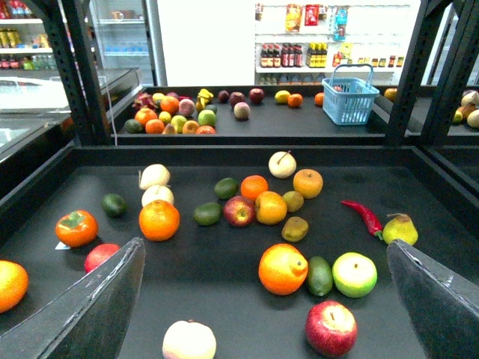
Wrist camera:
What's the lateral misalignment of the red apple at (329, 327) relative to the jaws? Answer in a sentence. The lateral move that lines the hand up with the red apple at (329, 327) is 0.133m to the right.
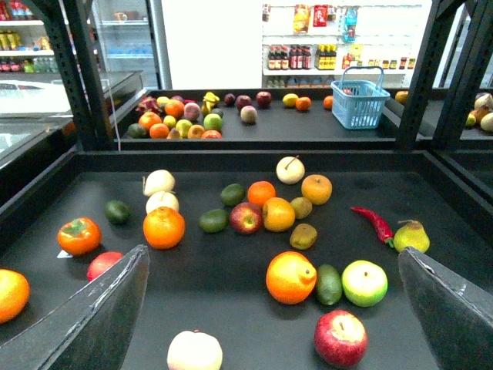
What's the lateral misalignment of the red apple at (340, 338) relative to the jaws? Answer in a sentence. The lateral move that lines the hand up with the red apple at (340, 338) is 0.136m to the right.
